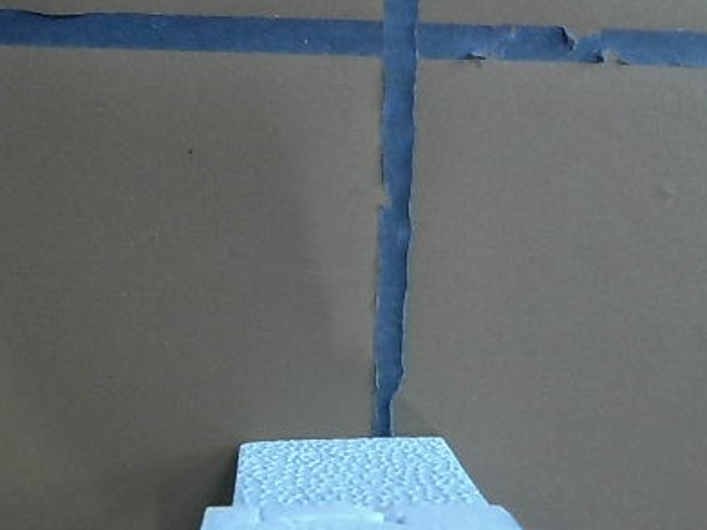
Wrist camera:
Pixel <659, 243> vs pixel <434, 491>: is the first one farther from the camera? yes
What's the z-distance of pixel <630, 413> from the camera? The distance between the lens and pixel <630, 413> is 25.7 cm.
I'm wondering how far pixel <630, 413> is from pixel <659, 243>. The straight-line distance between pixel <659, 243> and pixel <630, 413> is 5.1 cm.
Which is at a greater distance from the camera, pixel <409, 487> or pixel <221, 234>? Seen from the camera, of pixel <409, 487> and pixel <221, 234> the further one is pixel <221, 234>.
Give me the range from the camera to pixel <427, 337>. From the viewpoint of this photo, pixel <427, 337> is 24.8 cm away.
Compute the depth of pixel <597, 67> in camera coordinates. The range from the camera to pixel <597, 67> is 24.6 cm.
